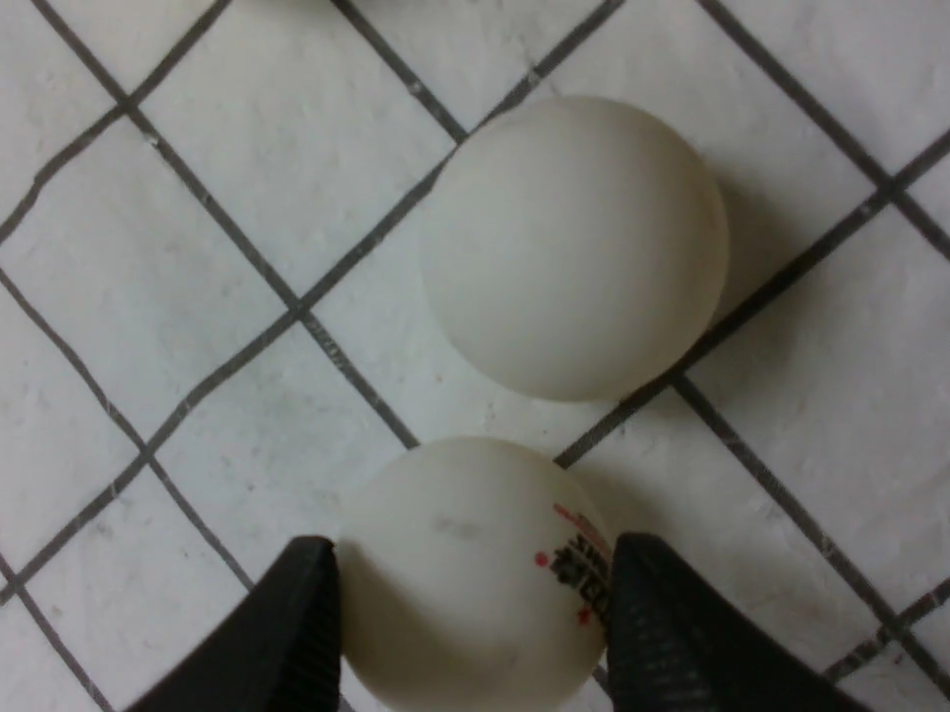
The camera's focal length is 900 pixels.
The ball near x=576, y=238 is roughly 3.9 centimetres across.
